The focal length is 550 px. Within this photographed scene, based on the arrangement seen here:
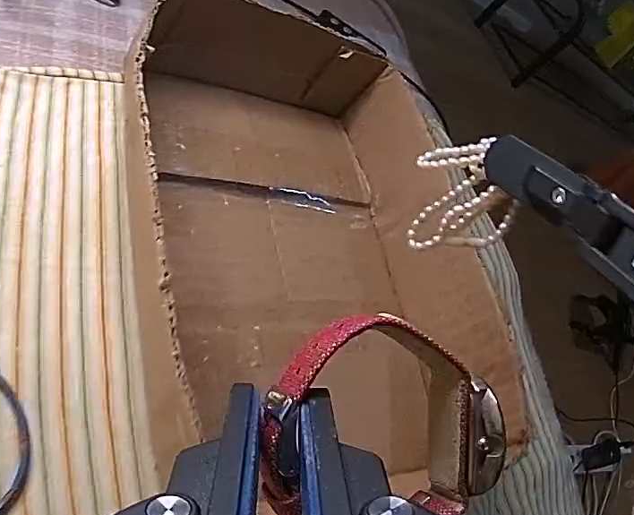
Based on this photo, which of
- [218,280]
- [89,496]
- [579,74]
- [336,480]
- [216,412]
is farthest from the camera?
[579,74]

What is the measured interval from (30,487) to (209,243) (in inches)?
5.65

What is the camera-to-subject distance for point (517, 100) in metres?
1.686

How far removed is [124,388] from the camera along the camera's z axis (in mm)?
213

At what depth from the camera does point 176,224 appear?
263 millimetres

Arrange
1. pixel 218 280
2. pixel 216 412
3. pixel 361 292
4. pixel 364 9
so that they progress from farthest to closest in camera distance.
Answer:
pixel 364 9
pixel 361 292
pixel 218 280
pixel 216 412

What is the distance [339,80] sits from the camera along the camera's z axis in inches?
13.94

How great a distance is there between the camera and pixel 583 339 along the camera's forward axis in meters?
1.161

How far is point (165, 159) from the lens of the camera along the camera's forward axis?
27.5 cm

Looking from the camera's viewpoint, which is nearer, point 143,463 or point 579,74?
point 143,463

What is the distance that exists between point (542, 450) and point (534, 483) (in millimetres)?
26

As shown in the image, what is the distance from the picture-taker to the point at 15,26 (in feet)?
0.891

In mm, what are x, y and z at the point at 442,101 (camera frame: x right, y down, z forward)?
(323, -394, 1344)

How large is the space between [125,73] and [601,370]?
47.93 inches

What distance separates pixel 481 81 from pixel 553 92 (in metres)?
0.624

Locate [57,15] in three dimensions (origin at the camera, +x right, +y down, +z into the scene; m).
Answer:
(-0.159, -0.152, 0.294)

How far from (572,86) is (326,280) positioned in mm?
2315

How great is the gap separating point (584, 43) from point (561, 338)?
4.055ft

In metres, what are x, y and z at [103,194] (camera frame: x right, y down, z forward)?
(-0.102, -0.031, 0.251)

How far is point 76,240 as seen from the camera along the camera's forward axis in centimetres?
23.2

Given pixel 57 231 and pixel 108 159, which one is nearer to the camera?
pixel 57 231

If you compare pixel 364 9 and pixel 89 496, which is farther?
pixel 364 9

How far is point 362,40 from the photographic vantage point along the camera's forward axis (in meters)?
0.459
